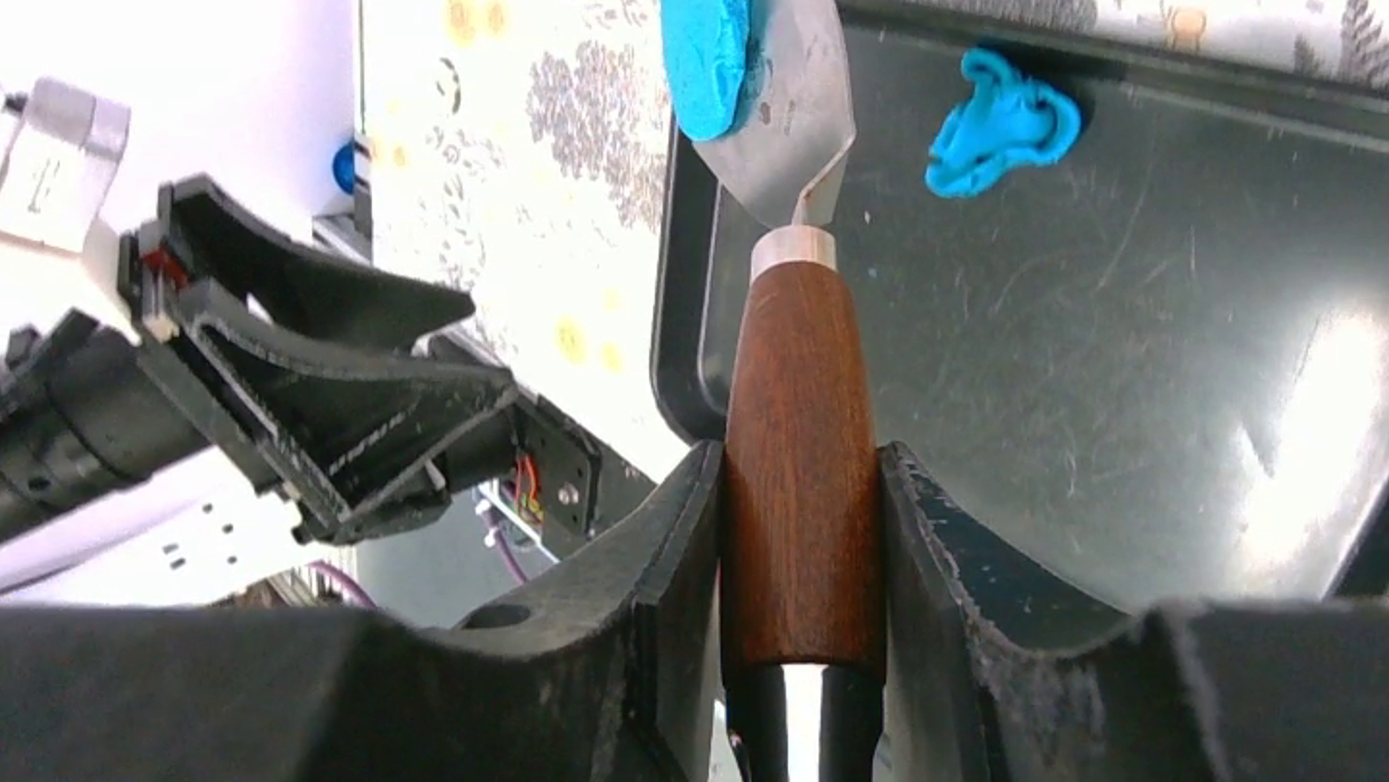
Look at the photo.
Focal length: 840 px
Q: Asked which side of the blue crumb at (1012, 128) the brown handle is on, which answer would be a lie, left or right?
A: Right.
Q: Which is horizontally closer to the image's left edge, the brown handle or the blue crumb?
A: The brown handle.
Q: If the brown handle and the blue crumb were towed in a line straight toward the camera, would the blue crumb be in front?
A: No.
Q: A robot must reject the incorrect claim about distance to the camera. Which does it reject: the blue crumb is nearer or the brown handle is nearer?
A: The blue crumb is nearer.
